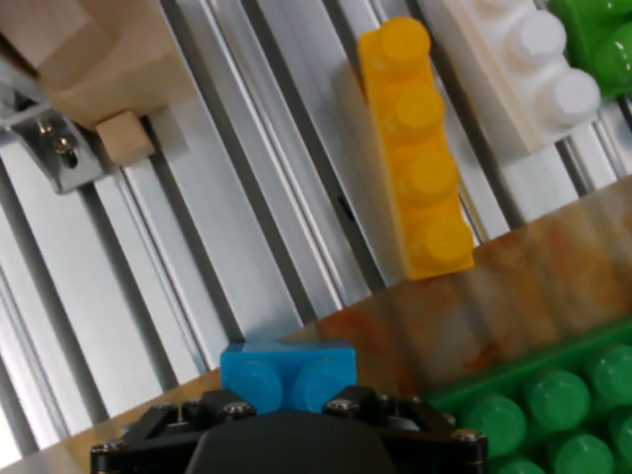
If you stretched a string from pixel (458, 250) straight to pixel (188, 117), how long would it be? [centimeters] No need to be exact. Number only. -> 16
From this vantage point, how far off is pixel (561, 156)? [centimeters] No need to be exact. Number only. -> 32
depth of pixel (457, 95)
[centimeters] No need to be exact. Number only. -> 32
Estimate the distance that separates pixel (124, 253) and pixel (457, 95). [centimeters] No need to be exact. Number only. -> 20
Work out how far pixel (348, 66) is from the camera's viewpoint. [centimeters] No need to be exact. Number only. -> 32
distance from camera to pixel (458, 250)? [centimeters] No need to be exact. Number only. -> 28
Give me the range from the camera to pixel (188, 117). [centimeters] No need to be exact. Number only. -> 32
